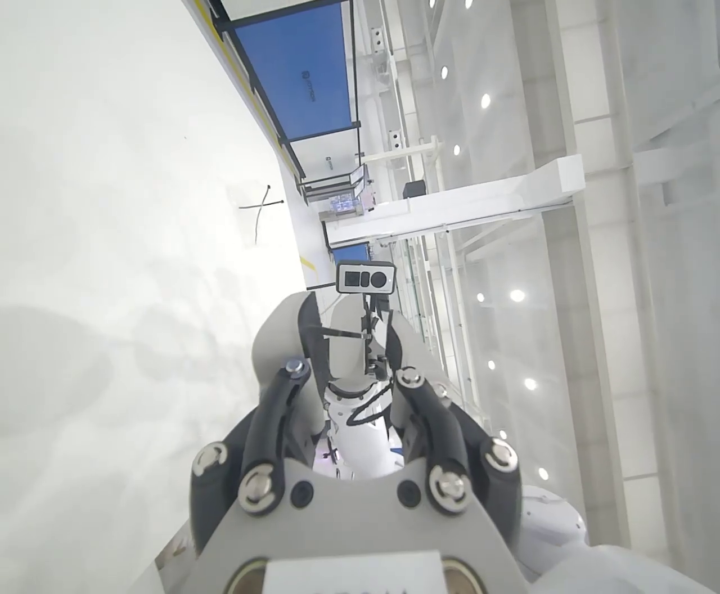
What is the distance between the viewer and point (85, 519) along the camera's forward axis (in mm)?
133

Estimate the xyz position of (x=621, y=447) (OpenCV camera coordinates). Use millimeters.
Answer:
(2916, 1542, 2714)

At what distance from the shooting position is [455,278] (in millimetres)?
4472

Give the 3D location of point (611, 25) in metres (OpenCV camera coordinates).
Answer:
(2.619, -2.863, 2.551)

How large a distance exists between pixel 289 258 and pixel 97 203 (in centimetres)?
41.7

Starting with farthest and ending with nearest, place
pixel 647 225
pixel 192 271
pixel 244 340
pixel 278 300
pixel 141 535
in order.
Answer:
pixel 647 225 → pixel 278 300 → pixel 244 340 → pixel 192 271 → pixel 141 535

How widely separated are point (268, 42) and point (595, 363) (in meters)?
4.36

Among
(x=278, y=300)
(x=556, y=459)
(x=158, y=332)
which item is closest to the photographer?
(x=158, y=332)

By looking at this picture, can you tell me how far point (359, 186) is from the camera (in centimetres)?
298.5

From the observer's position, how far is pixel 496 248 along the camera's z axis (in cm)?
388.4

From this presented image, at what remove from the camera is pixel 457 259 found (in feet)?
15.00

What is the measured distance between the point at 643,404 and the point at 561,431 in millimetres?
1002

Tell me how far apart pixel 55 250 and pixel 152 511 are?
0.573ft

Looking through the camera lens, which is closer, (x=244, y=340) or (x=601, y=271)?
(x=244, y=340)

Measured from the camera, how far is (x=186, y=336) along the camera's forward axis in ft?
0.76

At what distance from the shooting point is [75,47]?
0.17 meters

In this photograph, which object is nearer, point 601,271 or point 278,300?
point 278,300

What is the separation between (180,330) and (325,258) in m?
3.36

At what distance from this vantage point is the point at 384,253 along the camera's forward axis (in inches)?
172.84

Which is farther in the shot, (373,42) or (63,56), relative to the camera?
(373,42)

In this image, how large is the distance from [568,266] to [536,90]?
7.078ft

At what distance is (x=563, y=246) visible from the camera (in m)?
3.09

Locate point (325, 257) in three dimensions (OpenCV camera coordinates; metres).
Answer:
(-0.383, -0.663, 3.520)
